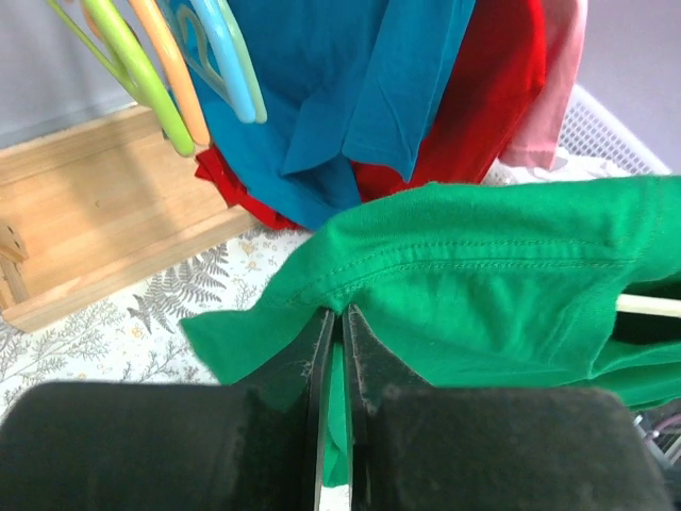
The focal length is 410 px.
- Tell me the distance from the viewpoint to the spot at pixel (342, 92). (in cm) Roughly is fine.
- Approx. 51 centimetres.
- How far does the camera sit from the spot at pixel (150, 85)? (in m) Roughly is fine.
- Approx. 0.20 metres.
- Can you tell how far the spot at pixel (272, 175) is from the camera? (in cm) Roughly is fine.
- Approx. 59 centimetres.
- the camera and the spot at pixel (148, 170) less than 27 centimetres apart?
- Nope.
